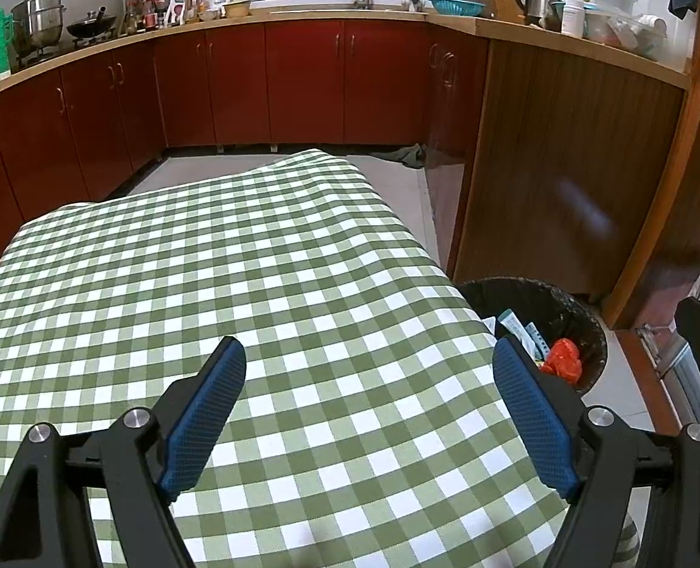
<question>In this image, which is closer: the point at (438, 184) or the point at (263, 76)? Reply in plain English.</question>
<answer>Of the point at (438, 184) and the point at (263, 76), the shallower in depth is the point at (438, 184).</answer>
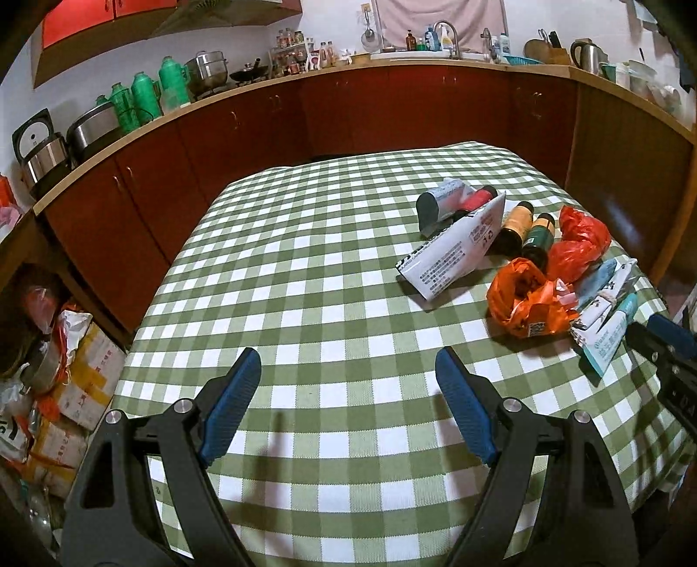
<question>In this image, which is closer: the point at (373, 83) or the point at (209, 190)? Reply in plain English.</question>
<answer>Of the point at (373, 83) and the point at (209, 190), the shallower in depth is the point at (209, 190).</answer>
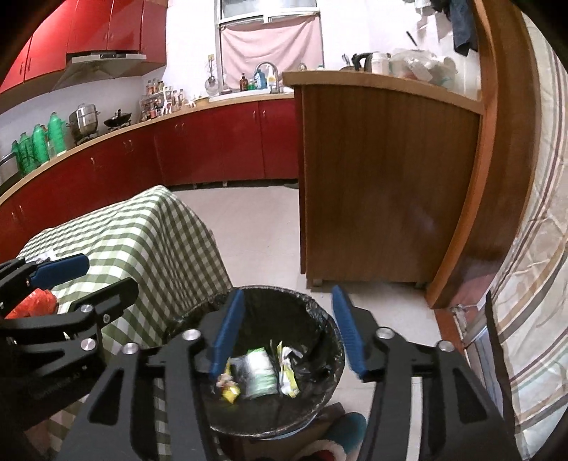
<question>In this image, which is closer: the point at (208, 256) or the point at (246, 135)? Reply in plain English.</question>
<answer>Of the point at (208, 256) and the point at (246, 135), the shallower in depth is the point at (208, 256).</answer>
